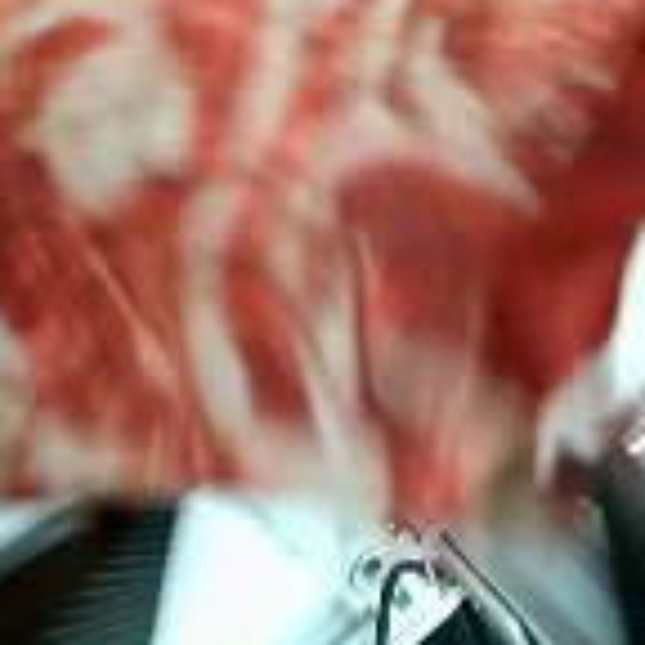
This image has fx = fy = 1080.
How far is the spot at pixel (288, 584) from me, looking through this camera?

About 37.6 cm.

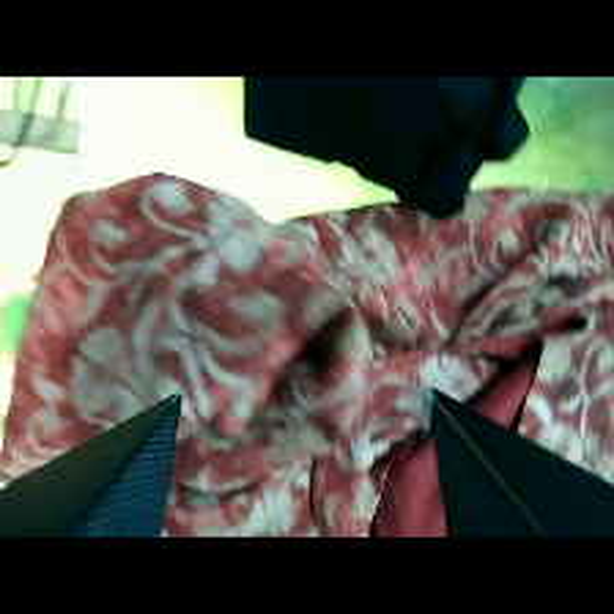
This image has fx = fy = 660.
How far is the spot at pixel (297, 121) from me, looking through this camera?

About 47.0 cm.

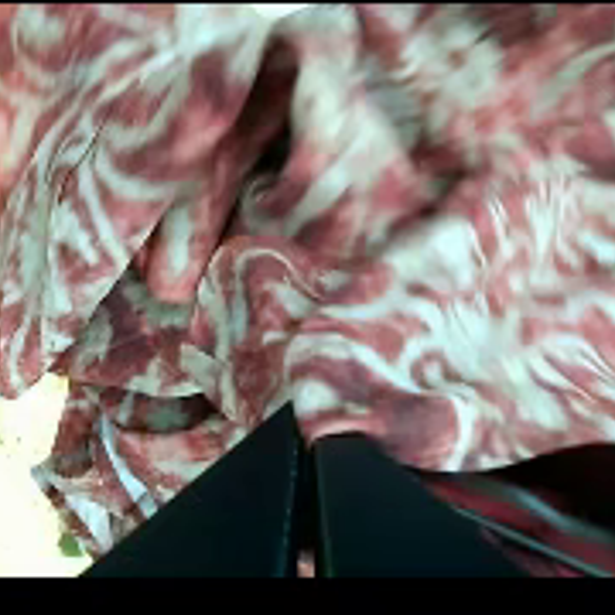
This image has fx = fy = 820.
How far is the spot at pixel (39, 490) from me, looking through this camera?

About 39.4 cm.

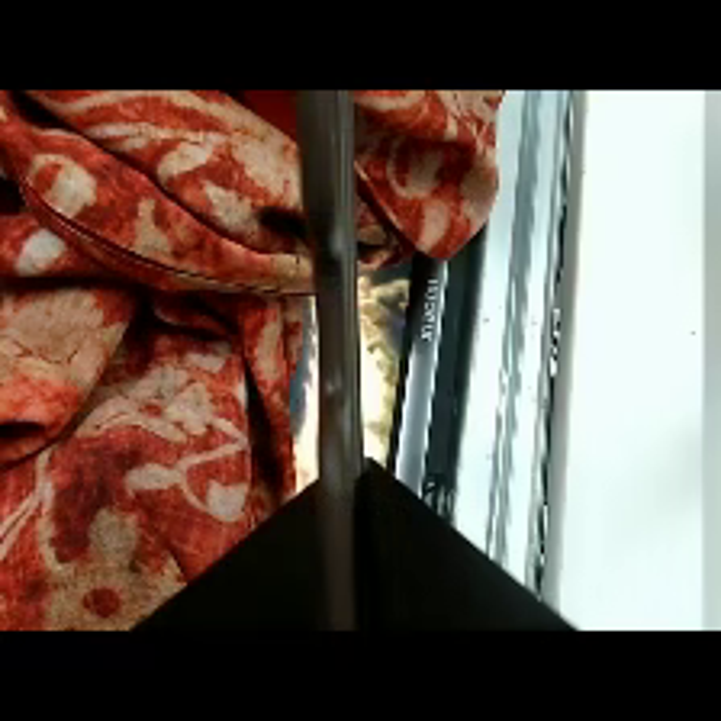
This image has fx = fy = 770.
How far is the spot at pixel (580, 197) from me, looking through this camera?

About 36.5 cm.

